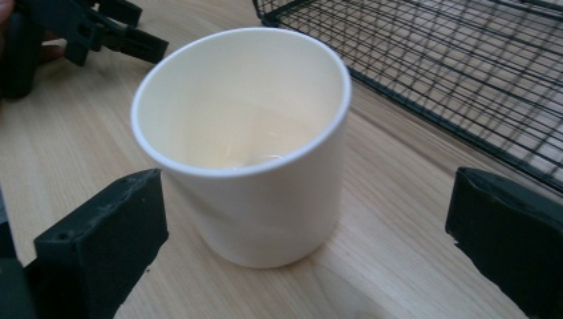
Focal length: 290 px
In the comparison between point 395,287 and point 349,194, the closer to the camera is point 395,287.
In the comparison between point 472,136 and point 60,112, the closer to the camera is point 472,136.
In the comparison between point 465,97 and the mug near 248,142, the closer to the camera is the mug near 248,142.
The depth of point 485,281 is 14cm.
